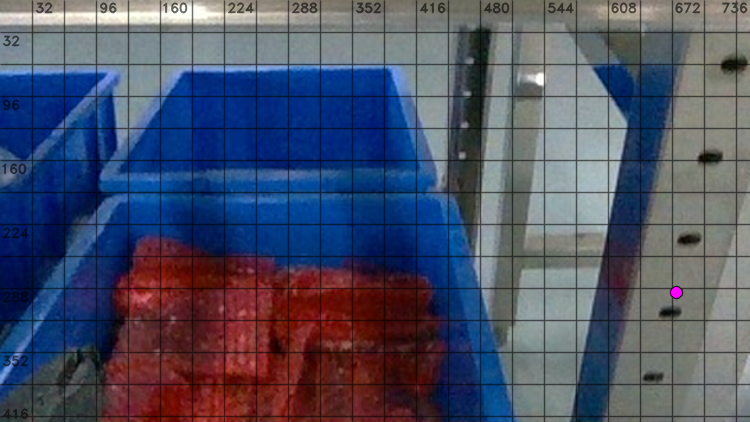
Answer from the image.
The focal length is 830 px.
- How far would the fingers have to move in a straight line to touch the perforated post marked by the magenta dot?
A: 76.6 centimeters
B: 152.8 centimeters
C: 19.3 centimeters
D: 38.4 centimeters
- D
